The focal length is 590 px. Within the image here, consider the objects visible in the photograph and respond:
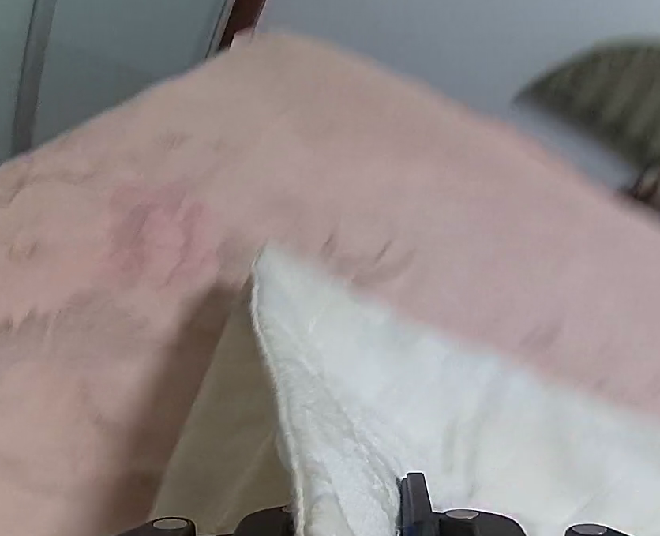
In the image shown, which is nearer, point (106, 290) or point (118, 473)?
point (118, 473)

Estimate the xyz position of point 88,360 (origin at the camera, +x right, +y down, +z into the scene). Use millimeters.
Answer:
(-96, 34, 221)

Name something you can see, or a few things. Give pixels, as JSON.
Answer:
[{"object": "pants", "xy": [346, 451]}]

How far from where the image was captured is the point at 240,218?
1.085 feet

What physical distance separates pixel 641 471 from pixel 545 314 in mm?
153

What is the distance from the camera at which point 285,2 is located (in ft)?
4.948

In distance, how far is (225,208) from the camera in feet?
1.087

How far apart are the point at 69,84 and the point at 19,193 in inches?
30.63

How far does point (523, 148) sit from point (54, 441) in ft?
2.081

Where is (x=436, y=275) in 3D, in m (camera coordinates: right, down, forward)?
(0.065, 0.004, 0.364)

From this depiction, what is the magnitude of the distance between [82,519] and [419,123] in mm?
509

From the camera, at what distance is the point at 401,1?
1443 mm

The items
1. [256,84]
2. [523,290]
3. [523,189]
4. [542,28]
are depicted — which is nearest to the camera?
[523,290]

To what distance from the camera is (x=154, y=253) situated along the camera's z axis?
283mm

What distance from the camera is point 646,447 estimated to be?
0.843ft

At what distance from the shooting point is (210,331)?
0.258 meters

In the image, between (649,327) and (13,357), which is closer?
(13,357)

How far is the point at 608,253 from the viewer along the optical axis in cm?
53.2
